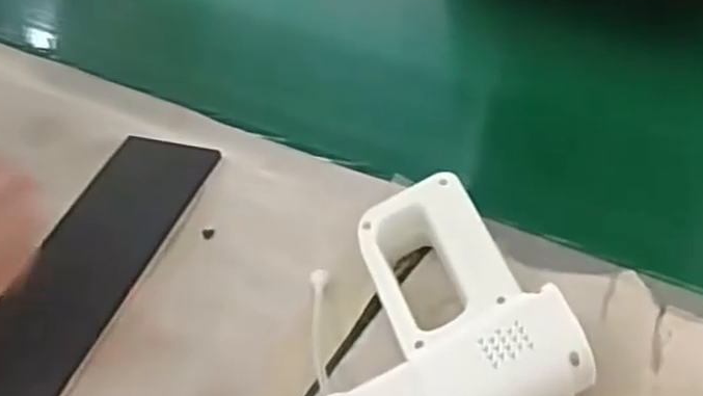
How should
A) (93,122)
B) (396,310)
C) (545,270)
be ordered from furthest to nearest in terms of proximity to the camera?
(93,122), (545,270), (396,310)

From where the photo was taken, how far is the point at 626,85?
0.843 meters

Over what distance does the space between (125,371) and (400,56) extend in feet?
1.450

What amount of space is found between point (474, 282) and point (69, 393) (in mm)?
292

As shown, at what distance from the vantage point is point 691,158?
33.40 inches

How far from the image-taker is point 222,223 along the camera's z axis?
0.651m

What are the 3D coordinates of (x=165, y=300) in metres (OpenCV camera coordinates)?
(-0.135, 0.077, 0.605)

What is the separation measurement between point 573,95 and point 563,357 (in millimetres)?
480

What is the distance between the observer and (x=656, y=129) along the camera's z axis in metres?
0.849

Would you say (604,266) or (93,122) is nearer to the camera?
(604,266)

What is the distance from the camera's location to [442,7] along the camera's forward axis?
918 millimetres

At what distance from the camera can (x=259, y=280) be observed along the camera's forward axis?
599 millimetres

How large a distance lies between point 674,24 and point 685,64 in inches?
1.88

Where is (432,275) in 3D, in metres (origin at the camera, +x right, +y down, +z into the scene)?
(0.061, 0.057, 0.563)

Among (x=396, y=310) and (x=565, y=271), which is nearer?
(x=396, y=310)

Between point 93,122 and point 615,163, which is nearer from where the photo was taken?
point 93,122

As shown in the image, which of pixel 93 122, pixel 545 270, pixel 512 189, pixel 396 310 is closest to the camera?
pixel 396 310

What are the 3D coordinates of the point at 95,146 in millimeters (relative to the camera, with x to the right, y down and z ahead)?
(-221, -46, 724)

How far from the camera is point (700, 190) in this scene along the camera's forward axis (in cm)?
85.3

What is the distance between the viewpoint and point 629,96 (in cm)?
84.5

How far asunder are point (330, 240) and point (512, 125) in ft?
1.074

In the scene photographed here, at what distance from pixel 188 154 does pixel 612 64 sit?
471 mm

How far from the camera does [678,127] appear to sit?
84.5 cm
